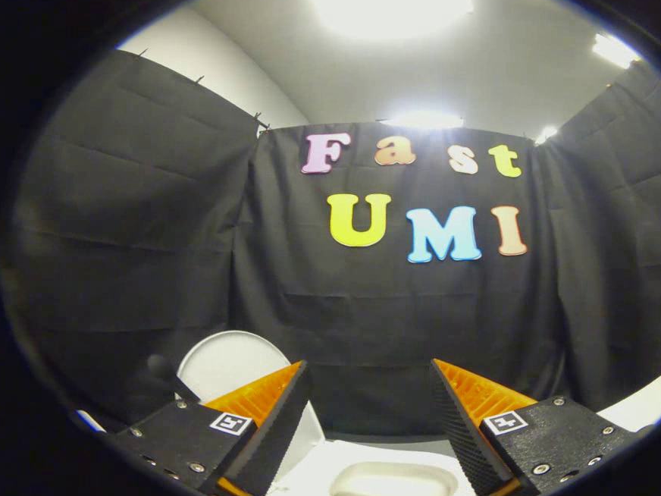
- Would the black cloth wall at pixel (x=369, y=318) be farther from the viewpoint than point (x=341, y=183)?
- no
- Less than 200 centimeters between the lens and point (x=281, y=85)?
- no
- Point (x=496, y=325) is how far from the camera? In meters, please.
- approximately 0.930 meters
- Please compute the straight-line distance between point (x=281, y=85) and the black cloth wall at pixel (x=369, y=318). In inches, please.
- approximately 138.6 inches
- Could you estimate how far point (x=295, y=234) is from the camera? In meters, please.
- approximately 1.279 meters
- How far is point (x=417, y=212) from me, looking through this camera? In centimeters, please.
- approximately 121.4 centimeters
